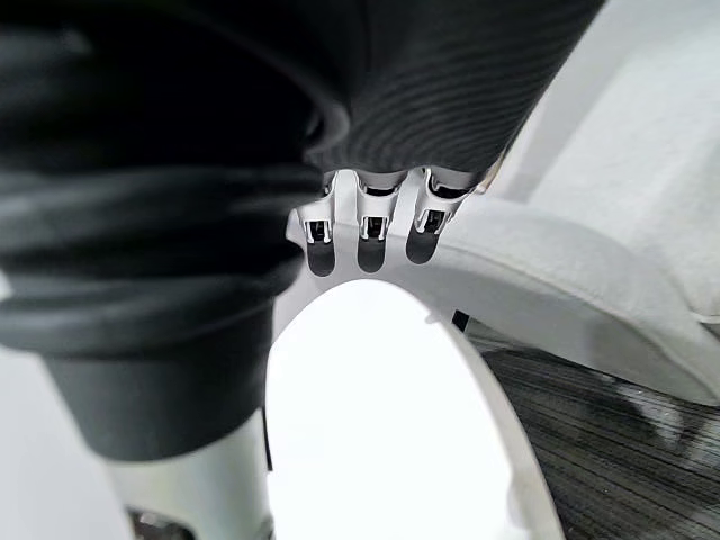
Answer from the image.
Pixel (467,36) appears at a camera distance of 0.049 m.
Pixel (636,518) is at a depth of 0.504 m.
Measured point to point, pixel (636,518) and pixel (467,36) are 0.733 m apart.
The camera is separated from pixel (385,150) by 0.071 m.
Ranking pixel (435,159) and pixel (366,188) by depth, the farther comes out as pixel (366,188).
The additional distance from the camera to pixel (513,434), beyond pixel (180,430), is 0.104 m.
